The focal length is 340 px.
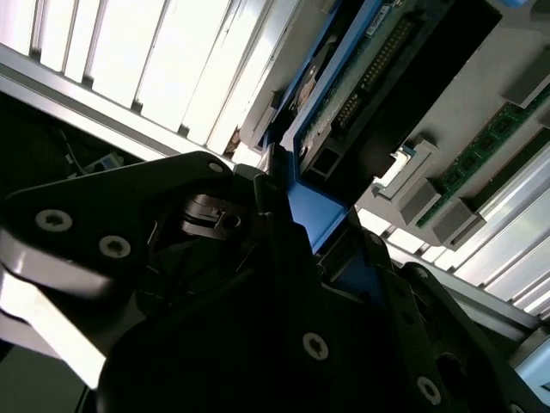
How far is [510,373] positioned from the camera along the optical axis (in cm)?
9.0

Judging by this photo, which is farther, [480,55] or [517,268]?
[517,268]

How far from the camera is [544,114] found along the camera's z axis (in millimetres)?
237

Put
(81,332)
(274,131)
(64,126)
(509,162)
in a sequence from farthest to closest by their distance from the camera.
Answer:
(64,126), (509,162), (274,131), (81,332)

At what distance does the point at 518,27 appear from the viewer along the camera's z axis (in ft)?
0.681

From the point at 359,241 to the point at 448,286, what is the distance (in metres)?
0.272

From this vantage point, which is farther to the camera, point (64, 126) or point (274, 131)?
point (64, 126)

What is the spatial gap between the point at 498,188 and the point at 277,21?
8.14 inches

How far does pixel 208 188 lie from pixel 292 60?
0.552 feet

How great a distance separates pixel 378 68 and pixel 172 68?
0.620 feet

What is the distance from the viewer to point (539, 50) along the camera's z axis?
0.724ft

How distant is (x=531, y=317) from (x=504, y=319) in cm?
2.6

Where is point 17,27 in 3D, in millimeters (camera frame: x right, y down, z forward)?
(-184, -127, 241)

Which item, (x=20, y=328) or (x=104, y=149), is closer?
(x=20, y=328)

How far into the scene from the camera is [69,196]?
74 mm

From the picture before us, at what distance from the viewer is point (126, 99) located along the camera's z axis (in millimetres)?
263

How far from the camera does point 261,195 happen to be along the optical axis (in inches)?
4.36

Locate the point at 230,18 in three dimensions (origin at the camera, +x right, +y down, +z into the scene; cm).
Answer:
(-2.9, -12.7, 23.0)

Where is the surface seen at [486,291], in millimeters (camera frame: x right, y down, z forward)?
(214, 87, 339)

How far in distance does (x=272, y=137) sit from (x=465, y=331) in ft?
0.483

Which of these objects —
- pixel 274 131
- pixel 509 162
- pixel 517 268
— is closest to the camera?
pixel 274 131

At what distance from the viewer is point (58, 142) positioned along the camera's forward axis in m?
1.184

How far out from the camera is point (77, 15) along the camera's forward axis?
0.772 feet
